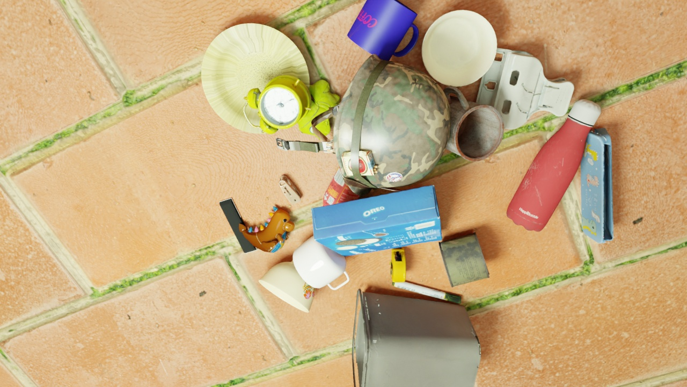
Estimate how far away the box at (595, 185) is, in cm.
87.3
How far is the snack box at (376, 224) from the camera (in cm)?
85.2
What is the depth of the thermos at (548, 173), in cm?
85.6
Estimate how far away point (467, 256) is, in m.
0.900
